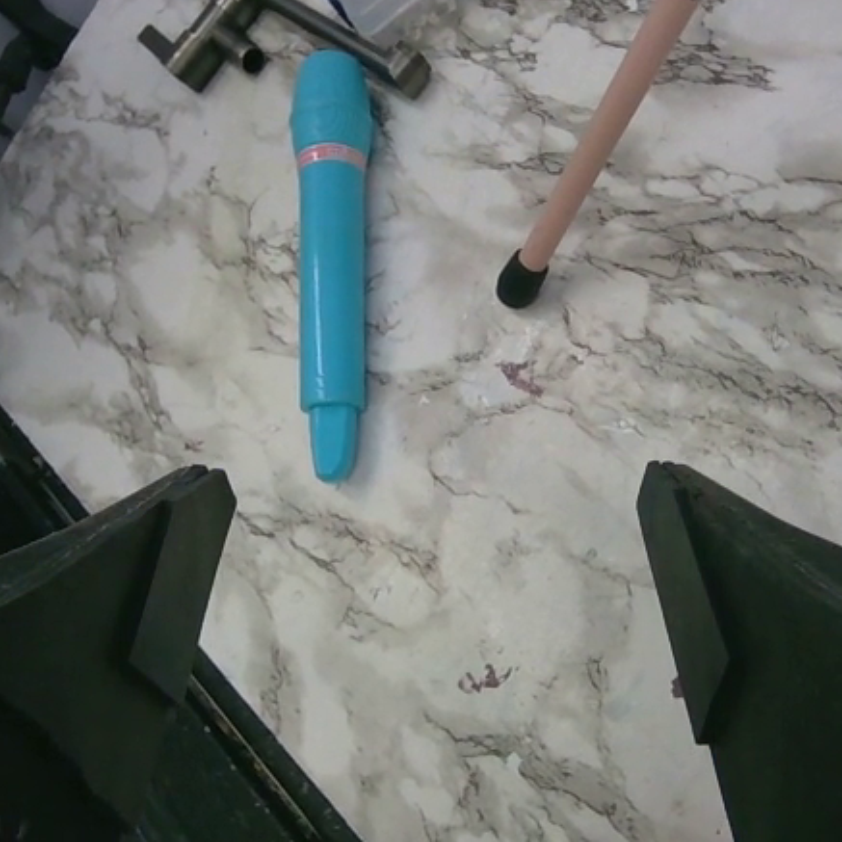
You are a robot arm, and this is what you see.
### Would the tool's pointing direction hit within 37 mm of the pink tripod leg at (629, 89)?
no

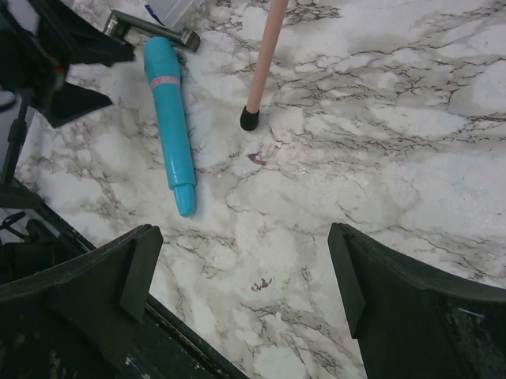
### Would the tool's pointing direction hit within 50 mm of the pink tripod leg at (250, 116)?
no

